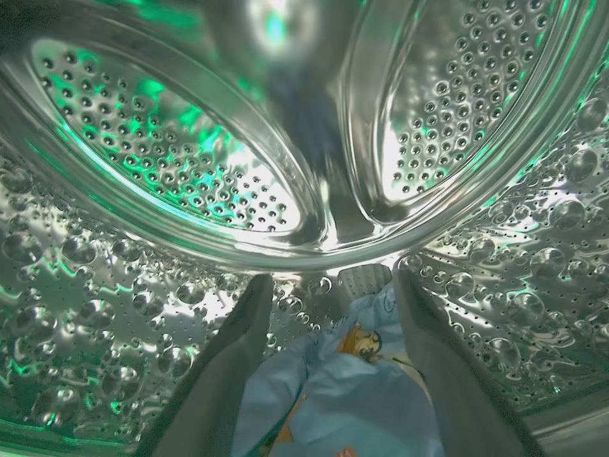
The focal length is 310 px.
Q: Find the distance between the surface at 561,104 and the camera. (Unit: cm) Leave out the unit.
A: 23.0
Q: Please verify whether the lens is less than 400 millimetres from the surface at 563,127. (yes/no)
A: yes
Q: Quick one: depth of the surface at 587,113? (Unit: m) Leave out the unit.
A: 0.216
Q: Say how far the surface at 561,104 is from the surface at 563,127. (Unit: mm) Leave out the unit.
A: 18
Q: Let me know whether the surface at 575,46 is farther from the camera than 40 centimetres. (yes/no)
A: no
